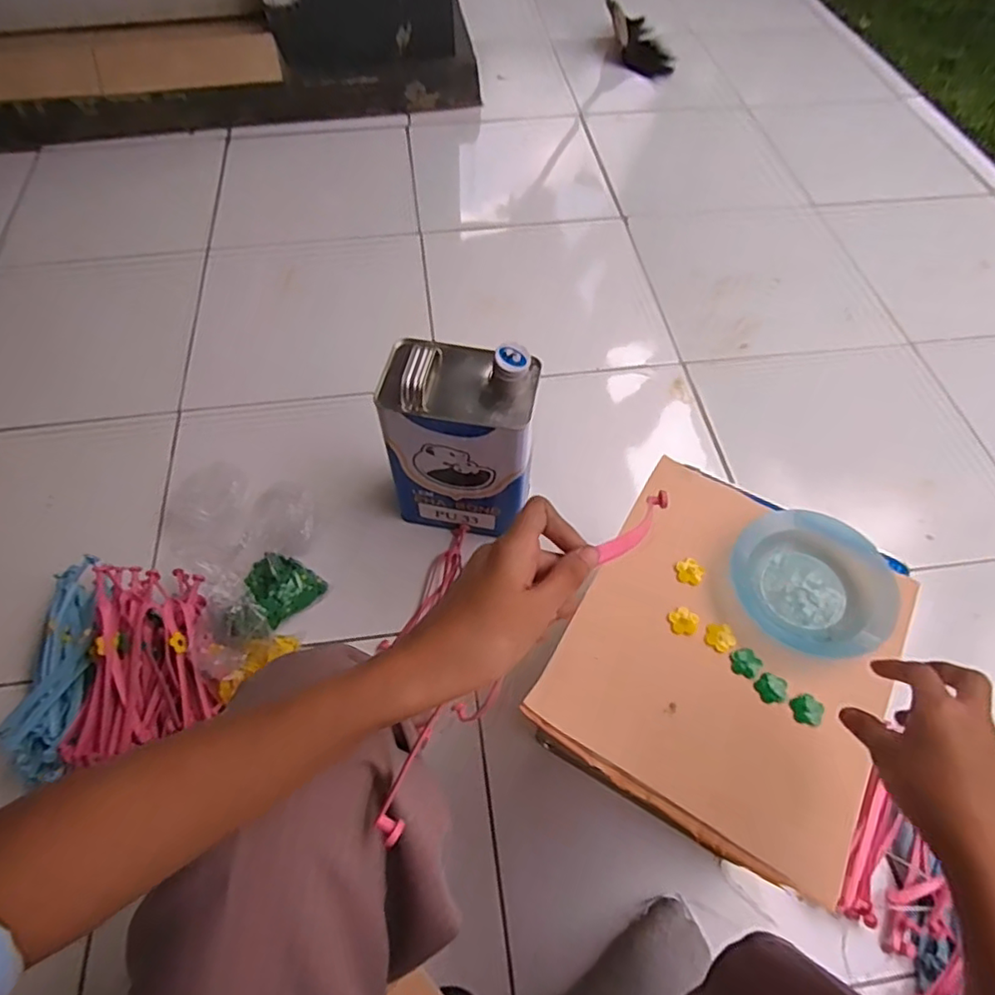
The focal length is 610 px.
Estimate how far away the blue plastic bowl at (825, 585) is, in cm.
50.7
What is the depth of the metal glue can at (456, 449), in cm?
73.3
